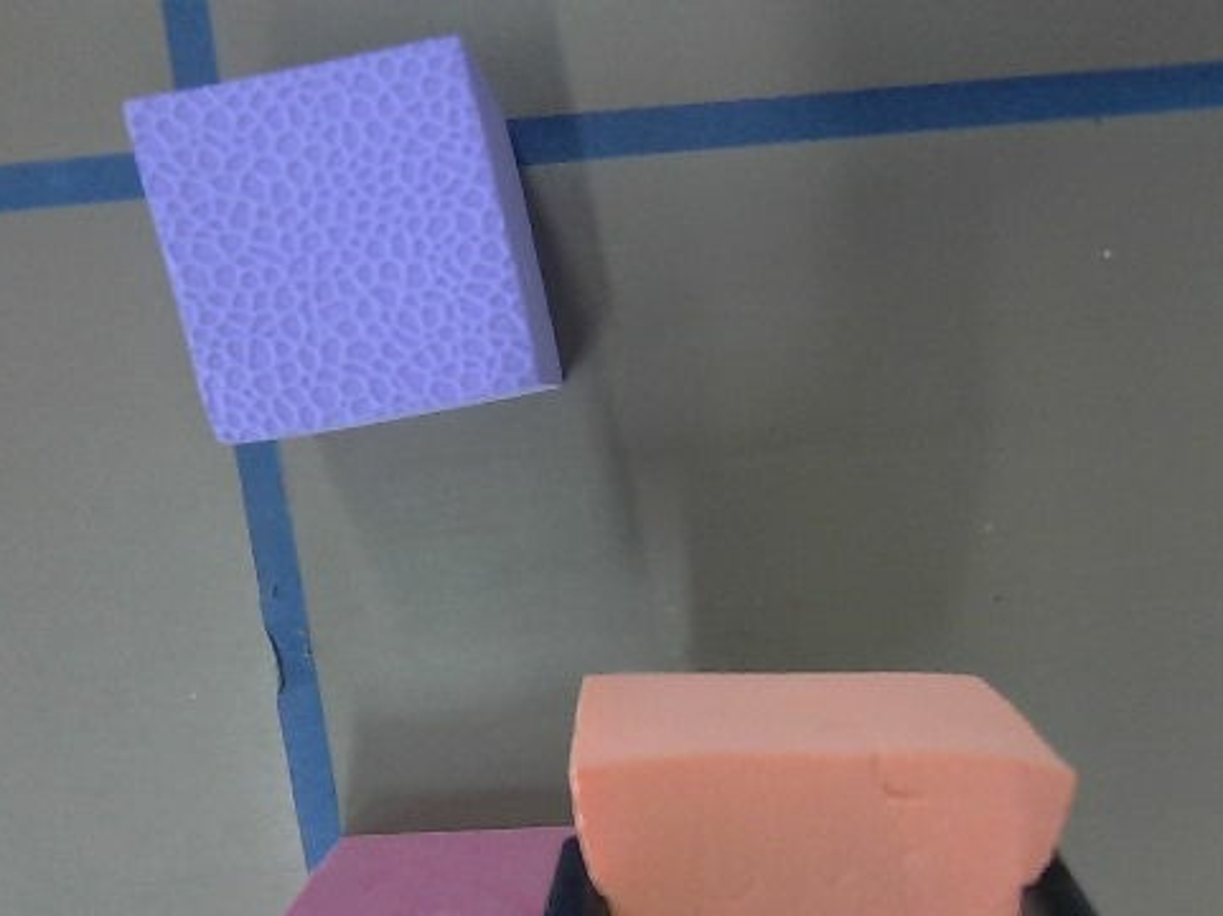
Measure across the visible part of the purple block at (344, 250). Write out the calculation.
Actual size ~ 5.9 cm
Endpoints: (307, 67), (379, 422)
Size in the image = sqrt((379 - 307)**2 + (422 - 67)**2) = 362 px
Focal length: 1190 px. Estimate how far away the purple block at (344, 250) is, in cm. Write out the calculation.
Distance = focal length * actual size / size in the image = 1190 * 5.9 / 362 = 19.4 cm
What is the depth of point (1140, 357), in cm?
27.5
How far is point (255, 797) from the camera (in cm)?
28.5
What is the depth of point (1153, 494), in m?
0.281
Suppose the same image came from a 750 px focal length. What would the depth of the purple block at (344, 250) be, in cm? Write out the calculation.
Distance = focal length * actual size / size in the image = 750 * 5.9 / 362 = 12.2 cm
